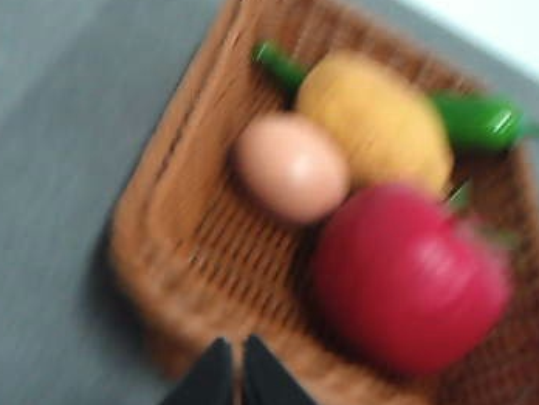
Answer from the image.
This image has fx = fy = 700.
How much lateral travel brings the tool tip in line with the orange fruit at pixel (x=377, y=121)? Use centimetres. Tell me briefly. Maybe 6.8 cm right.
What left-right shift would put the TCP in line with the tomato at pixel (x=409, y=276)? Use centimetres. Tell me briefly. Looks like 6.2 cm right.
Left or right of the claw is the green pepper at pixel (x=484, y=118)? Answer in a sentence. It's right for the green pepper at pixel (x=484, y=118).
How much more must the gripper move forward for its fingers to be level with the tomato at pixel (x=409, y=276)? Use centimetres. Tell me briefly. Approx. 12.5 cm.
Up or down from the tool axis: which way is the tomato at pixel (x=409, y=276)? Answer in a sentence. It's down in the gripper's frame.
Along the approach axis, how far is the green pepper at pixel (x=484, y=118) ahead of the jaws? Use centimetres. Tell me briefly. Around 28.5 cm forward.
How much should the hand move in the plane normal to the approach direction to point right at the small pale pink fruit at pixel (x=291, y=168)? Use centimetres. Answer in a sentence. Move 2.4 cm right and 3.2 cm down.
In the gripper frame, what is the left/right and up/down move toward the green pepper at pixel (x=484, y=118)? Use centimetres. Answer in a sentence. You'd move 13.9 cm right and 3.2 cm down.
